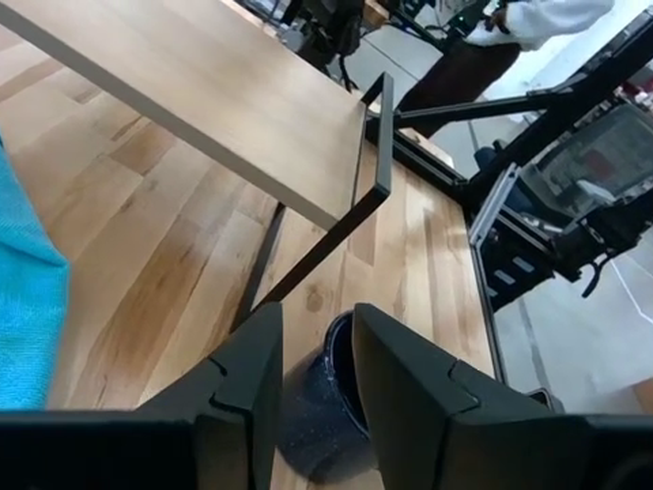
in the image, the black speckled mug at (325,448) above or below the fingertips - below
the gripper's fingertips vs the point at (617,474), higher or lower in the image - higher
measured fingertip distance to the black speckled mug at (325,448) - 20.2cm
